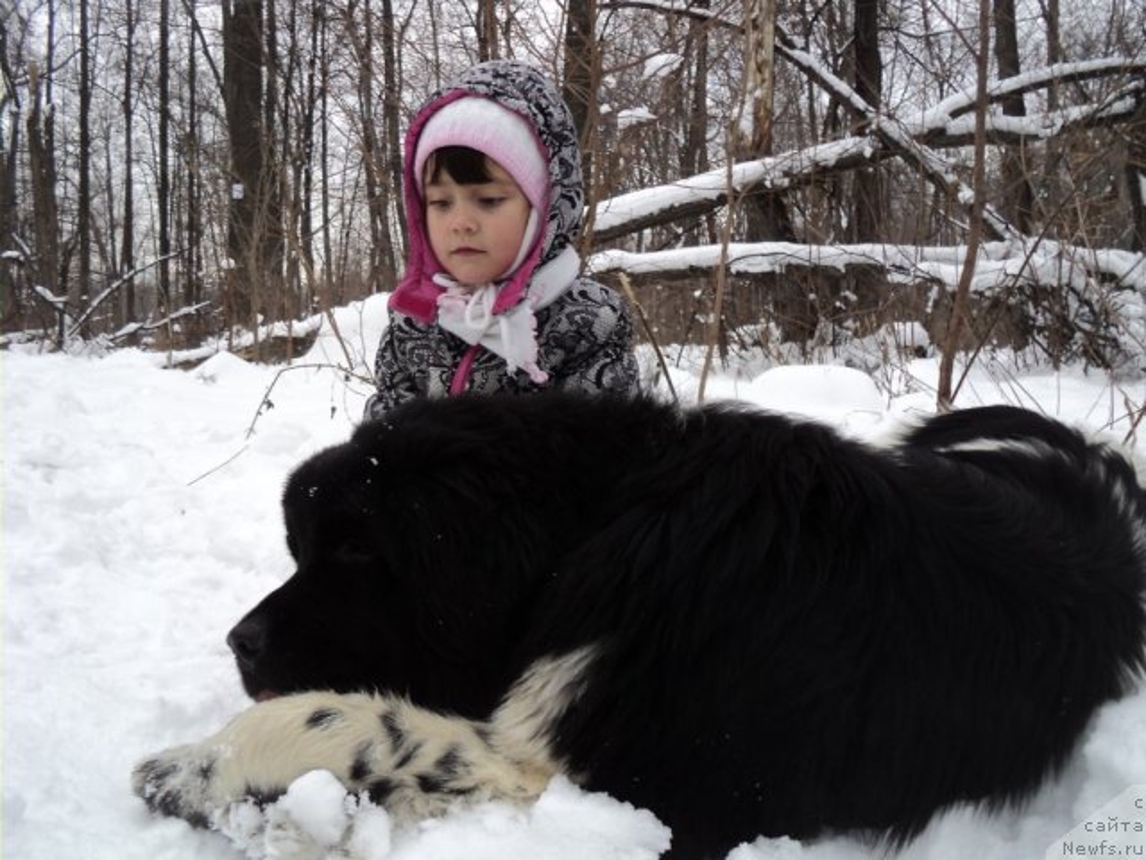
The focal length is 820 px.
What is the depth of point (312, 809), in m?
1.259
